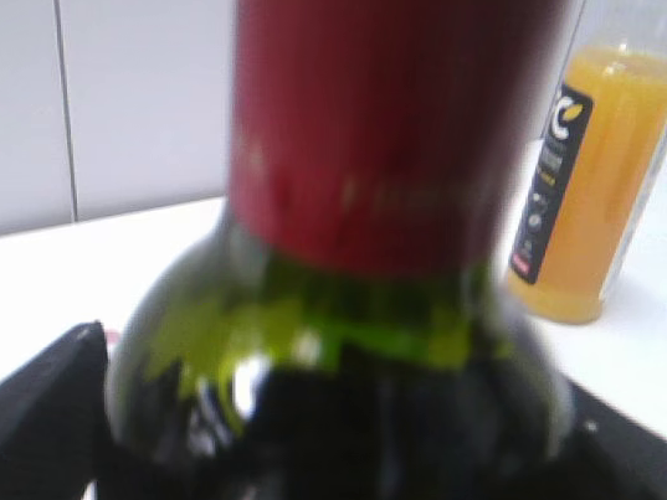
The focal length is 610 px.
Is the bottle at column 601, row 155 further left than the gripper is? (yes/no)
No.

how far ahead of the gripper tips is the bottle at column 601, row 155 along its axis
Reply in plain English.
That'd be 17.7 cm.

